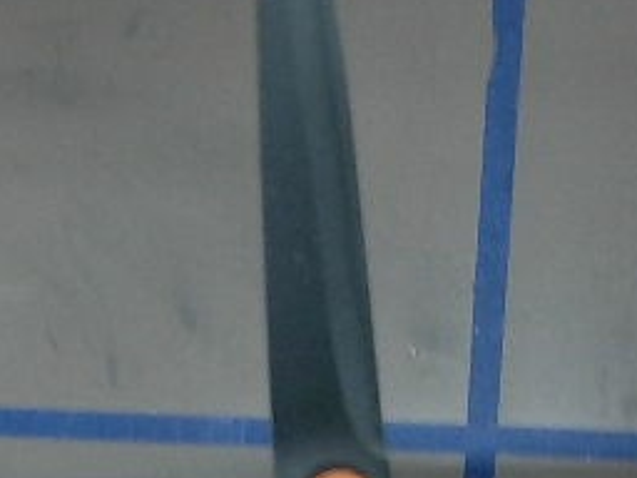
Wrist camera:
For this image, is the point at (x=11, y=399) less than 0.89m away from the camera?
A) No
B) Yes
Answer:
B)
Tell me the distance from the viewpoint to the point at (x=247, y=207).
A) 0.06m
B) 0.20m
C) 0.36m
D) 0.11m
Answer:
C)
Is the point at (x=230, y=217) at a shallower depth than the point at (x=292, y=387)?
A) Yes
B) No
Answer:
B)
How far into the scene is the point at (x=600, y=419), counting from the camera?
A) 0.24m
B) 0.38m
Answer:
B)
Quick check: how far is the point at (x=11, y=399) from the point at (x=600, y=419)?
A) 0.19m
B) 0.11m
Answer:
A)
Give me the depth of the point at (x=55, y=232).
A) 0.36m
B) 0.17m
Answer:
A)
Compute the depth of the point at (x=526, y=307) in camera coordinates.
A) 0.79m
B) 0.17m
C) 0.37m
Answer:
C)
